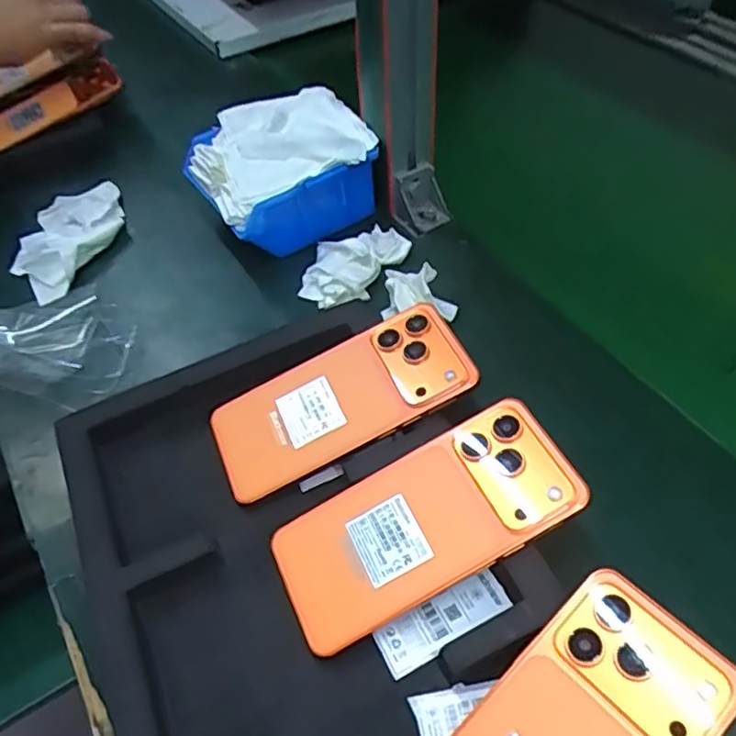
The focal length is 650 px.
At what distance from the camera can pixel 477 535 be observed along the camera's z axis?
0.337 m

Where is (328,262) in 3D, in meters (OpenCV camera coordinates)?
(-0.031, -0.083, 0.509)

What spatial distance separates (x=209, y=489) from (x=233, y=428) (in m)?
0.044

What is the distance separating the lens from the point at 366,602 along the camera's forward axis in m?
0.334

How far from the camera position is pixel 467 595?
345mm

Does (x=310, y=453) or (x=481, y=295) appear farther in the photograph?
(x=481, y=295)

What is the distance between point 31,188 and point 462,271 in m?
0.408

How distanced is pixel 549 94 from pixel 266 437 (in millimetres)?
530

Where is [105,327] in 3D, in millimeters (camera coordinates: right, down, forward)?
(-204, -32, 503)

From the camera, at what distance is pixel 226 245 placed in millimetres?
535

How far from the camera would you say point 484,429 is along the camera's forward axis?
36.5 centimetres

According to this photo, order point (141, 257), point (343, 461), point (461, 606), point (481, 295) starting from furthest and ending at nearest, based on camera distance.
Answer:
point (141, 257)
point (481, 295)
point (343, 461)
point (461, 606)

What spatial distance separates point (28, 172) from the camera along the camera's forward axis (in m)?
0.617

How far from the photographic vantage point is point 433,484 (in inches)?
14.21

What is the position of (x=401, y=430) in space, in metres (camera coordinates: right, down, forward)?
(0.020, 0.038, 0.388)

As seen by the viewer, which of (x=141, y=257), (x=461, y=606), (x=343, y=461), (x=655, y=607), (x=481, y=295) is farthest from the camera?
(x=141, y=257)

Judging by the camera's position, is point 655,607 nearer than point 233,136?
Yes

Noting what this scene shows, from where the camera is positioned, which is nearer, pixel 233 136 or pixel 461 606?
pixel 461 606

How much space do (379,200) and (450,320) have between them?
0.458 feet

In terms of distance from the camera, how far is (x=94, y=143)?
0.629 m

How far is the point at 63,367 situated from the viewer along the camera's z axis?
18.60 inches

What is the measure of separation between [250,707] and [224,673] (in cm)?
2.1

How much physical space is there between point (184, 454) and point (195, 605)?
0.312 feet
